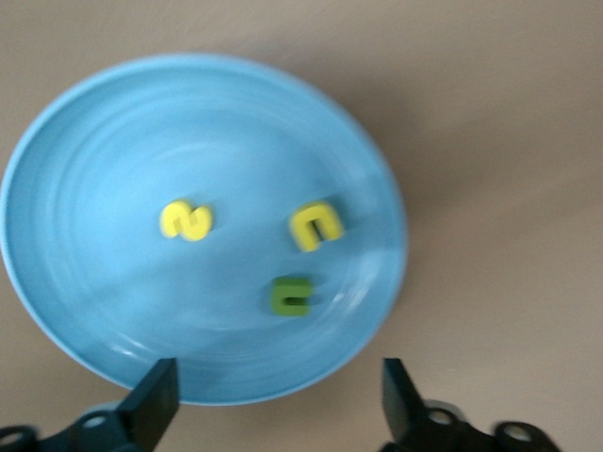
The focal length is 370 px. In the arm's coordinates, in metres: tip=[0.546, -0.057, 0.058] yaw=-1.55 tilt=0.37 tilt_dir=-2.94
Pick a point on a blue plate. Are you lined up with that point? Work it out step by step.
Blue plate: pixel (224, 134)
Where the gripper would land: (279, 299)
Error right in the picture ≈ -0.021 m
Error up in the picture ≈ 0.093 m
Picture right, in the arm's axes = (cos(yaw), sin(yaw)) = (cos(-1.55), sin(-1.55)) = (0.021, -1.000)
Picture up, in the arm's axes = (-sin(yaw), cos(yaw)) = (1.000, 0.021)
Move = error right · picture right + error up · picture up = -0.021 · (0.021, -1.000) + 0.093 · (1.000, 0.021) = (0.093, 0.023) m
Target = tip + move = (0.546, -0.057) + (0.093, 0.023) = (0.639, -0.034) m
Distance to move = √(0.093² + 0.023²) = 0.096 m
Lined up (within 0.02 m)? 0.096 ≥ 0.02, so no
